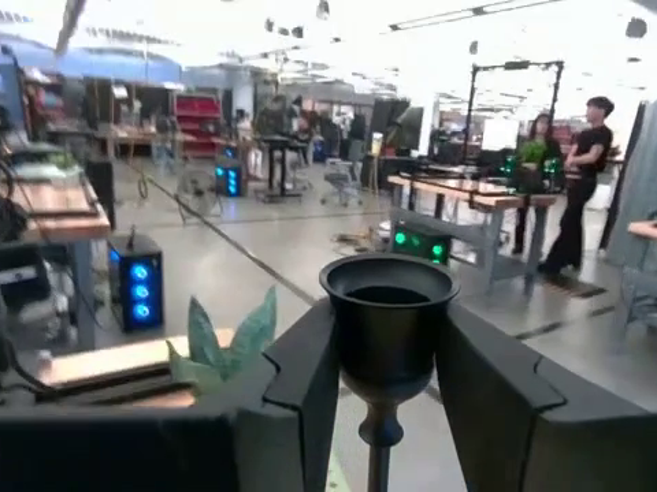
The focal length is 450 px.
Input: What distance separates the cup from the camera? Measure in metres. Round it. Answer in JSON.
Output: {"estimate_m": 0.1}
Input: hey which is further back, point [282, 260] or point [299, 327]
Answer in JSON.
Output: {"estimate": "point [282, 260]"}
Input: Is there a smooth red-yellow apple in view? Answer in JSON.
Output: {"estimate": false}
